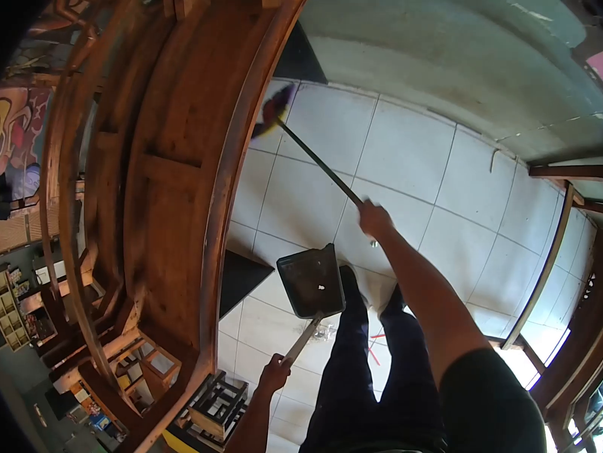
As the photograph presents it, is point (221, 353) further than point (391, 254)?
Yes

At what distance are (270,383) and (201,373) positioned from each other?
175mm

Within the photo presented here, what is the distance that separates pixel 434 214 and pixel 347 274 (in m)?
0.515

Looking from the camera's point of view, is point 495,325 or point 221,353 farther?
point 221,353

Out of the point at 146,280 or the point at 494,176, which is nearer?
the point at 146,280

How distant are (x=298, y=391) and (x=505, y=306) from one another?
148.0 centimetres

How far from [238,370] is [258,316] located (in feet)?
2.141

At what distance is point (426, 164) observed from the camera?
3.107 ft

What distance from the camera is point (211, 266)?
1.350 ft

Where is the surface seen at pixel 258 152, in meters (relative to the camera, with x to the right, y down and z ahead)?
(-0.227, -0.384, 1.159)

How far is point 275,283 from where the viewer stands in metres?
1.241

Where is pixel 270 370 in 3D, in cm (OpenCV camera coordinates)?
(-9.0, 38.0, 53.0)

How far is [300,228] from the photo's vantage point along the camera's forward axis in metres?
1.166

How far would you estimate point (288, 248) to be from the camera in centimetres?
122.3

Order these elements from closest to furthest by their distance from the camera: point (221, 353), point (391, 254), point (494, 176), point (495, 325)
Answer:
point (391, 254) < point (494, 176) < point (495, 325) < point (221, 353)

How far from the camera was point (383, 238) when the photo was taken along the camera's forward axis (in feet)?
1.595

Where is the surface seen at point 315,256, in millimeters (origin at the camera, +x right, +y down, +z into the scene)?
(57, 122, 930)

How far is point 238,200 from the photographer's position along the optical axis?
1.246 meters

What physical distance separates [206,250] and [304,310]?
63.3 centimetres

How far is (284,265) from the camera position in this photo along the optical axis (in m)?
0.979

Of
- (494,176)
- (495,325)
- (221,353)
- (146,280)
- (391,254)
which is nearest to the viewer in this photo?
(391,254)

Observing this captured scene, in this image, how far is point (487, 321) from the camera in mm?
953

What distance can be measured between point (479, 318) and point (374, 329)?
648mm
